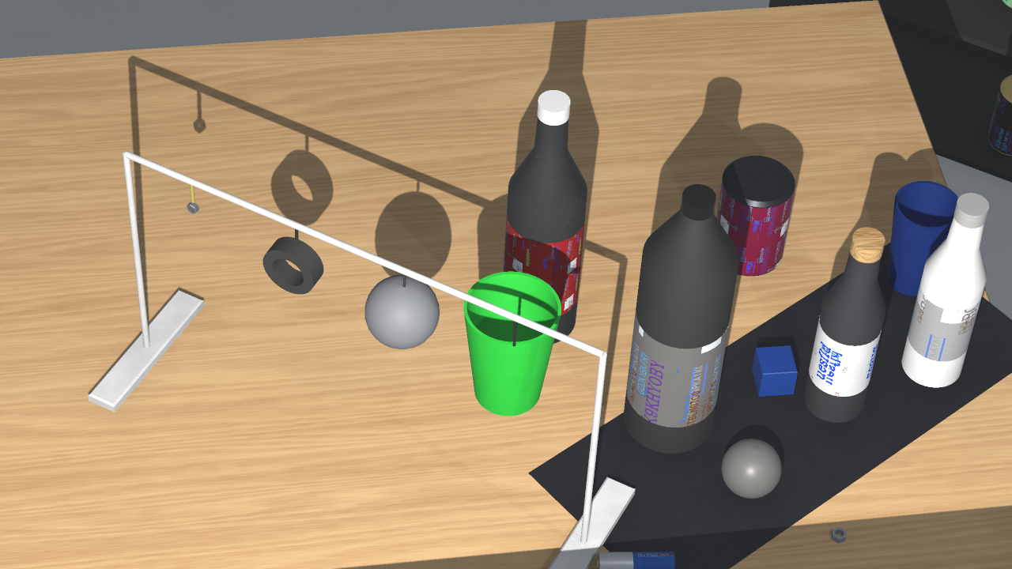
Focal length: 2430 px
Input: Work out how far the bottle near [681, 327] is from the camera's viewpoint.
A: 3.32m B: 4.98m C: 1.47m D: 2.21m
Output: D
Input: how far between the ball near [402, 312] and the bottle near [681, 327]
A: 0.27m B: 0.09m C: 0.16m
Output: A
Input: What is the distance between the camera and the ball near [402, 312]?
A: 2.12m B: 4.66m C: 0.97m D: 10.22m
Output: A
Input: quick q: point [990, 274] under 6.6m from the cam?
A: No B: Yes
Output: B
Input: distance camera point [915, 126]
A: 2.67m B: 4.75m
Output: A
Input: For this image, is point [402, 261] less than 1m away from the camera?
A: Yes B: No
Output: B
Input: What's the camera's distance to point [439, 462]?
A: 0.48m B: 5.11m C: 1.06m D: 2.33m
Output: D
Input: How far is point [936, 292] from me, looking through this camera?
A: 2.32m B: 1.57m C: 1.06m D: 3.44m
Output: A
